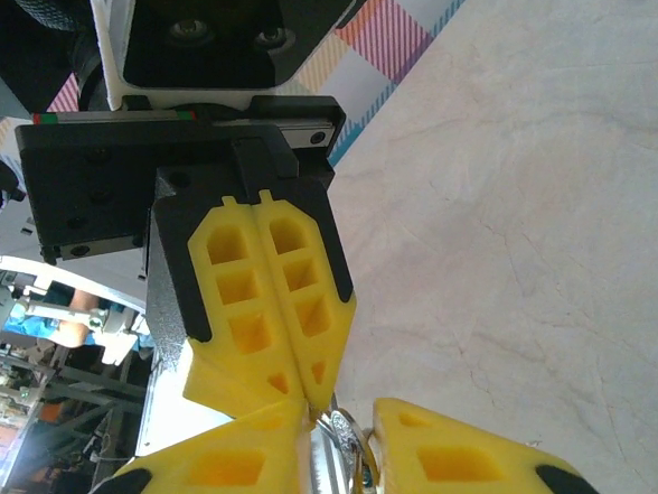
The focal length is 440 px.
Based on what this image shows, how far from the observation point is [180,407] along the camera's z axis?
2.433 ft

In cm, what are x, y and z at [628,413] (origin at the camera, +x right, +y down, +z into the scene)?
(16.8, 9.4, 24.1)

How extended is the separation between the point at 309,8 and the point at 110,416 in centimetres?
333.9

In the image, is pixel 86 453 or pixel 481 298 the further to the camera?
pixel 86 453

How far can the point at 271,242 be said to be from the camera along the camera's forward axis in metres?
0.122

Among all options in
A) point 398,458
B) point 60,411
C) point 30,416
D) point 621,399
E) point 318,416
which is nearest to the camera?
point 398,458

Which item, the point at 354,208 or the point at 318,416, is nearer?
the point at 318,416

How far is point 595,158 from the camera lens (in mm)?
330

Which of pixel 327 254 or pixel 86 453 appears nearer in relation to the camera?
pixel 327 254

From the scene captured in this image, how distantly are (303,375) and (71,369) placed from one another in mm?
3370

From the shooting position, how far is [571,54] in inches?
15.60

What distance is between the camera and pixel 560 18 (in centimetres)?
43.0

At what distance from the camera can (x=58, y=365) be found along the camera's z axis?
2.921 m

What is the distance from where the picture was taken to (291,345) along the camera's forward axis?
4.58 inches

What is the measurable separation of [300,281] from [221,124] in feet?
0.171

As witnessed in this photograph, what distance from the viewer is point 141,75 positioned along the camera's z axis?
0.314ft

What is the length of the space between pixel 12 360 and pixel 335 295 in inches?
138.48

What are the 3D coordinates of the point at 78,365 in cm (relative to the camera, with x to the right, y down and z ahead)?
(-174.2, 82.7, 303.8)

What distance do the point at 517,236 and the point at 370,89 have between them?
438 millimetres

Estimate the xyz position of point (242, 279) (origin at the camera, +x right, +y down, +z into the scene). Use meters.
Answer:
(-0.023, 0.009, 0.116)

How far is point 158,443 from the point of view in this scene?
2.522ft

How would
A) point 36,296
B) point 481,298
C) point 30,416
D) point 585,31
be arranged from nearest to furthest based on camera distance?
point 481,298, point 585,31, point 36,296, point 30,416

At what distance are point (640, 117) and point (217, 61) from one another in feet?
1.100
